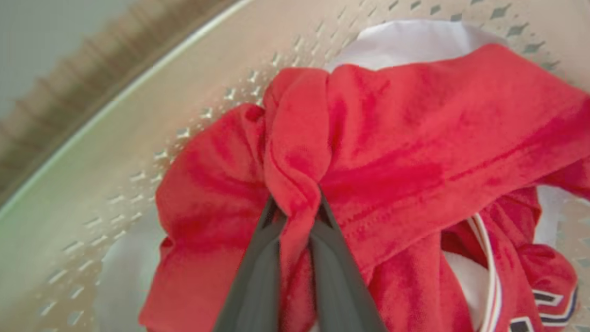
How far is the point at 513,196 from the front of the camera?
0.457ft

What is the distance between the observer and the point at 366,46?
159 mm

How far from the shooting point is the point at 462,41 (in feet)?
0.482

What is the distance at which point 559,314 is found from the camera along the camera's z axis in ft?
0.415
